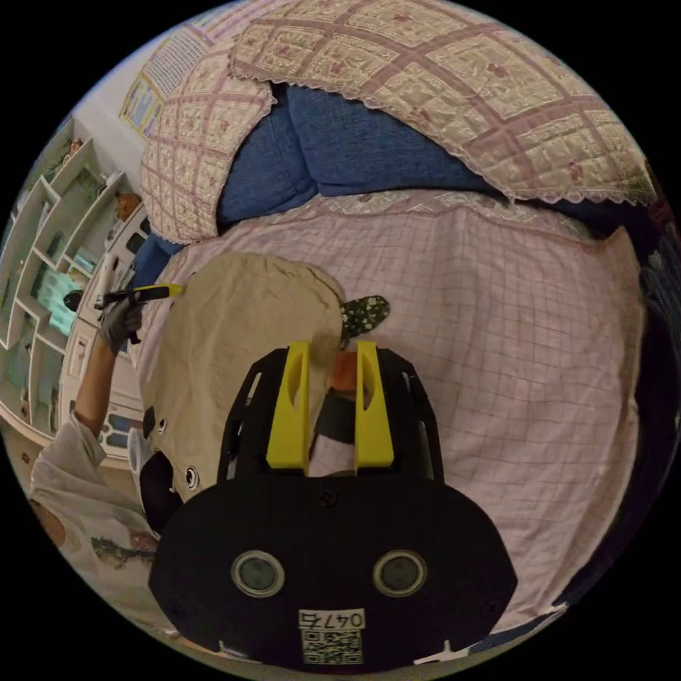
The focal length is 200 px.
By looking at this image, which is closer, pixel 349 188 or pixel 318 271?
pixel 318 271

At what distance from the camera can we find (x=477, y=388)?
0.156 metres

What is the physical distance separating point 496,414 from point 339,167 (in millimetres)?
447

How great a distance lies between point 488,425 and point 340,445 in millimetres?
143

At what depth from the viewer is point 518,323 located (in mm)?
157

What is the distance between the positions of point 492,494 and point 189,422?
428 millimetres

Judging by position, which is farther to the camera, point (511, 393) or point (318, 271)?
point (318, 271)

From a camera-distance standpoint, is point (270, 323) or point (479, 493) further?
point (270, 323)

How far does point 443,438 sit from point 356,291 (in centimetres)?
19.1

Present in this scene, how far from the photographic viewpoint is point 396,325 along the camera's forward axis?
0.207m

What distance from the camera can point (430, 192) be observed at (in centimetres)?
27.2

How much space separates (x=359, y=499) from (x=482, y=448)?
15.9cm

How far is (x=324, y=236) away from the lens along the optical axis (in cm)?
31.1

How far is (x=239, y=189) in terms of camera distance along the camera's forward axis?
372mm

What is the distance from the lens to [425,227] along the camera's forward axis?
240 millimetres

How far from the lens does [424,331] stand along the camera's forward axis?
192mm

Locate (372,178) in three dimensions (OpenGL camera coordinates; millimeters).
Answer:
(55, 299, -282)

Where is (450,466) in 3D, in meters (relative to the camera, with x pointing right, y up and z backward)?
(0.096, -0.108, -0.141)

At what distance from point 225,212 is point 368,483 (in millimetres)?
680

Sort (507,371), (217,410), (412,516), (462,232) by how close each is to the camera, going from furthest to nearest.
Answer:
1. (217,410)
2. (462,232)
3. (507,371)
4. (412,516)

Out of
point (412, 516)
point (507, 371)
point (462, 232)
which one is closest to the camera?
point (412, 516)

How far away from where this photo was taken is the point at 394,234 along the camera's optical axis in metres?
0.257

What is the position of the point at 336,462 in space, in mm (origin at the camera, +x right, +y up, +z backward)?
(-5, -118, -179)
